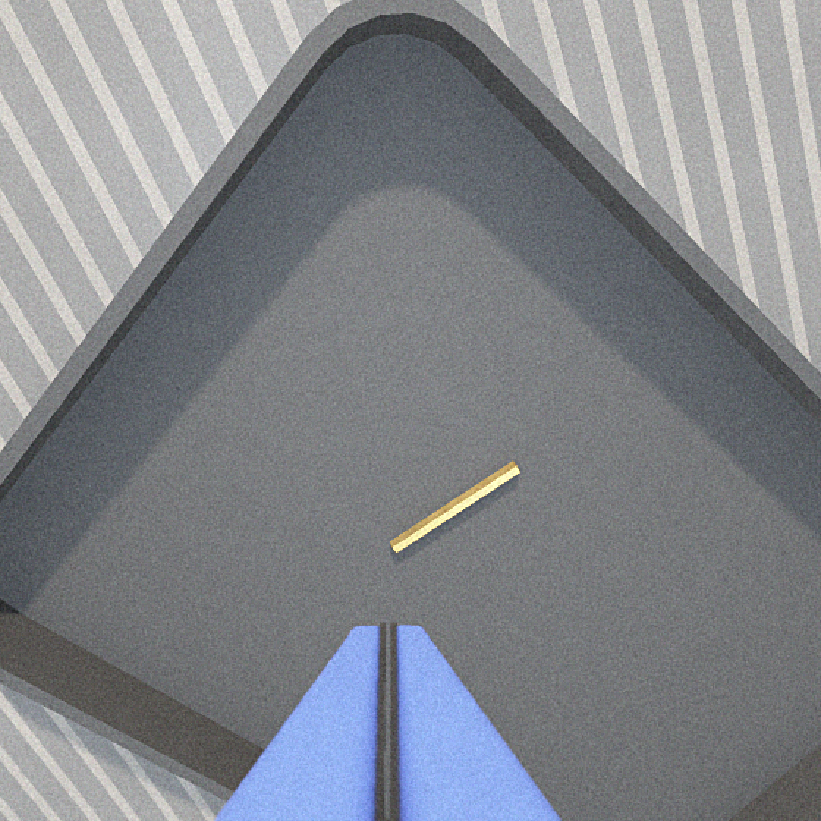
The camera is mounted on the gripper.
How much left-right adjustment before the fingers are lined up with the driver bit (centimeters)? Right by 1.8 cm.
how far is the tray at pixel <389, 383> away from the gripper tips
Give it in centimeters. 8.6 cm.
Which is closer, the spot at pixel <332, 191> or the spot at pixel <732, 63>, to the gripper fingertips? The spot at pixel <332, 191>.
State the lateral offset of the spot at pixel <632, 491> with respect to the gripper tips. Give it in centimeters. Right by 7.1 cm.
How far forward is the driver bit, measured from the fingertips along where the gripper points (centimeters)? 8.4 cm.
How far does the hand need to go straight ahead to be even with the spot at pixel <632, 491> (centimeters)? 9.0 cm.
